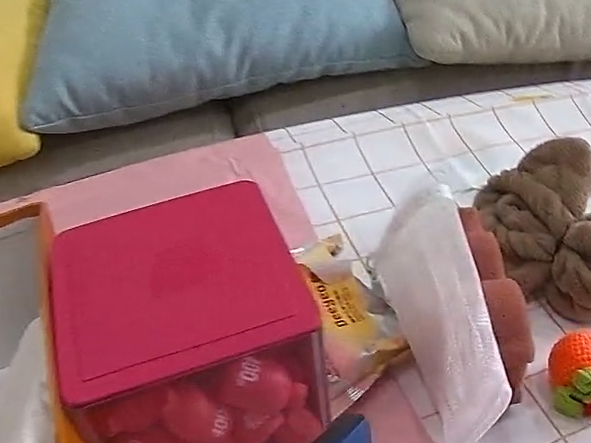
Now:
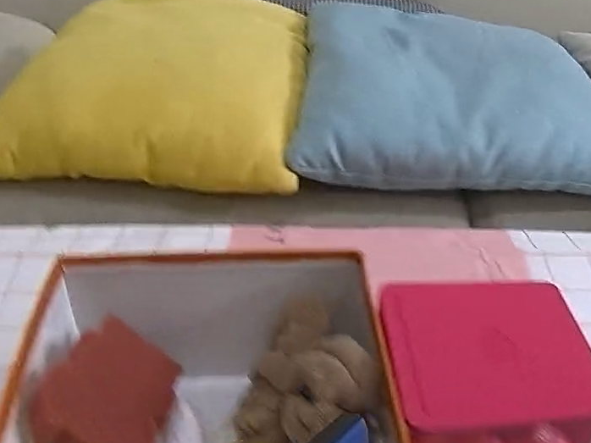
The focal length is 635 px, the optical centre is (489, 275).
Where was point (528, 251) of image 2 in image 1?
[286, 148]
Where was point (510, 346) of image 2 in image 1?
[188, 272]
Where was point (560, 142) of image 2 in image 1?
[310, 22]
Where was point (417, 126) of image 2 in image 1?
[148, 45]
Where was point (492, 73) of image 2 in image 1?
out of view
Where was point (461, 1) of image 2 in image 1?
out of view
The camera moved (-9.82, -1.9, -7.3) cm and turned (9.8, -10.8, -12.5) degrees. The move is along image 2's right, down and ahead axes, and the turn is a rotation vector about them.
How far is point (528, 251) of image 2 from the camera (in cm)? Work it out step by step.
In image 1: (286, 148)
Lens distortion: too large to triangulate
Estimated depth: about 66.0 cm
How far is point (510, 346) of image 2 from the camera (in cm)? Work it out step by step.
In image 1: (188, 272)
Lens distortion: too large to triangulate
Estimated depth: about 35.7 cm
